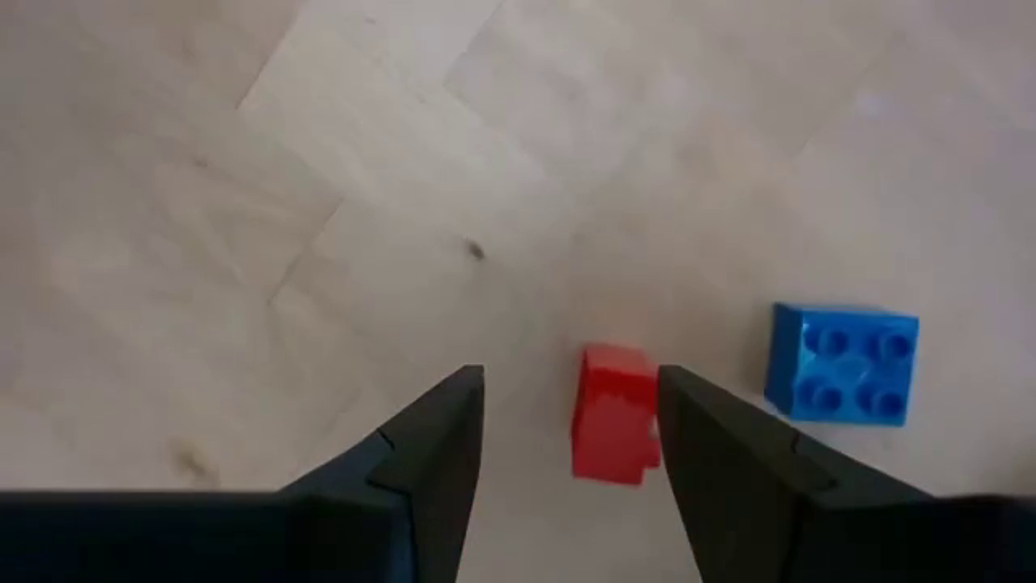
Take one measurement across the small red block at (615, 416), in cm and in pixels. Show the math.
Physical span ≈ 4.0 cm
Edge pixels: (615, 345), (615, 483)
Span in pixels = 483 - 345 = 138 px
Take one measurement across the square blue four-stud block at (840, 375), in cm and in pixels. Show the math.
Physical span ≈ 3.2 cm
Edge pixels: (836, 422), (846, 306)
Span in pixels = √((846 - 836)² + (422 - 306)²) = 116 px
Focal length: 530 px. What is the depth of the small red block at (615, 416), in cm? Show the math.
Distance from the camera = focal length × physical span / span in pixels = 530 × 4.0 / 138 = 15.4 cm
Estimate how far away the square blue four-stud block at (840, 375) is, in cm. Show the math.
Distance from the camera = focal length × physical span / span in pixels = 530 × 3.2 / 116 = 14.6 cm
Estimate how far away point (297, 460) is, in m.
0.183
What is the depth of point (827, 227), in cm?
15.6
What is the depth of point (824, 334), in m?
0.142
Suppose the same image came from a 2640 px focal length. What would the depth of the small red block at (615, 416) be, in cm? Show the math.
Distance from the camera = focal length × physical span / span in pixels = 2640 × 4.0 / 138 = 76.5 cm
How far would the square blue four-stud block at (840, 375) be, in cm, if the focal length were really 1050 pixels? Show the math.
Distance from the camera = focal length × physical span / span in pixels = 1050 × 3.2 / 116 = 29.0 cm
